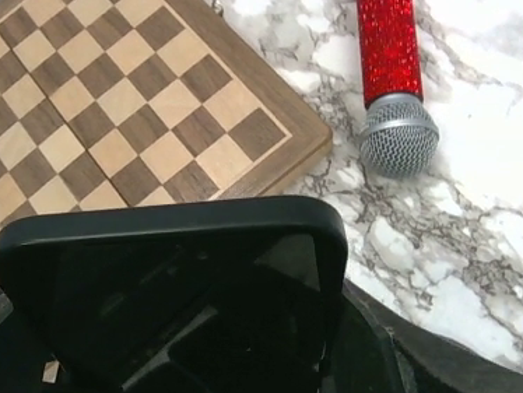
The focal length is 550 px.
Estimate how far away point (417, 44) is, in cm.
37.9
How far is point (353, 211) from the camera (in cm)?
38.6
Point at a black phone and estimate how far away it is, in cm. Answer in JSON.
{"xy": [195, 312], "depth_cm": 12.7}
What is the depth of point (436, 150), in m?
0.39
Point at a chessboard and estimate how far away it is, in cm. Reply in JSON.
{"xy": [101, 90], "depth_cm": 42.7}
